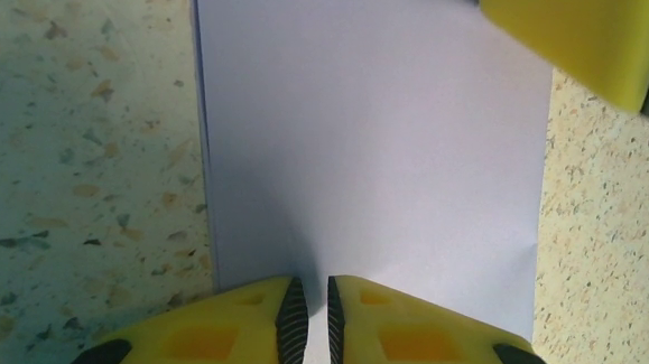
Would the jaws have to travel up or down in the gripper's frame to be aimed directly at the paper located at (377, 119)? up
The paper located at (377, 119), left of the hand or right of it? right
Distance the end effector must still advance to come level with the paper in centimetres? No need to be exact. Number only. 2
